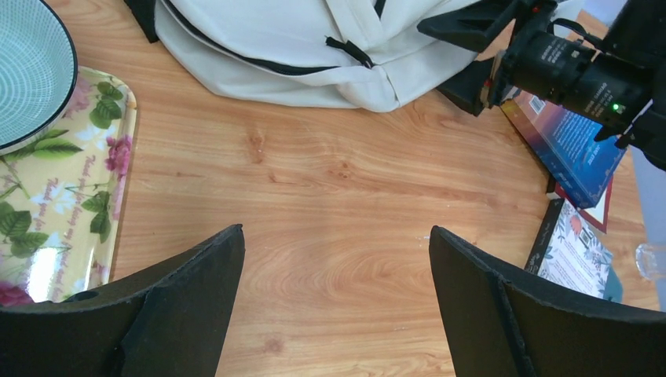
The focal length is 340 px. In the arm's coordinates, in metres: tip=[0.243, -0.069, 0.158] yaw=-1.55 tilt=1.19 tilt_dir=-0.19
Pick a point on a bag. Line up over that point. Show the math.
Bag: pixel (294, 53)
Going straight down, the gripper lands at: (249, 251)
Error right in the image ≈ 0.009 m
Error up in the image ≈ 0.154 m
Image right, in the arm's axes = (cos(yaw), sin(yaw)) = (cos(-1.55), sin(-1.55)) = (0.021, -1.000)
Image up, in the arm's axes = (-sin(yaw), cos(yaw)) = (1.000, 0.021)
Move = error right × image right + error up × image up = 0.009 × (0.021, -1.000) + 0.154 × (1.000, 0.021) = (0.154, -0.006) m
Goal = tip + move = (0.243, -0.069) + (0.154, -0.006) = (0.397, -0.075) m
Length of the move = √(0.154² + (-0.006)²) = 0.154 m
Lined up before the move (within 0.02 m)? 0.154 ≥ 0.02, so no
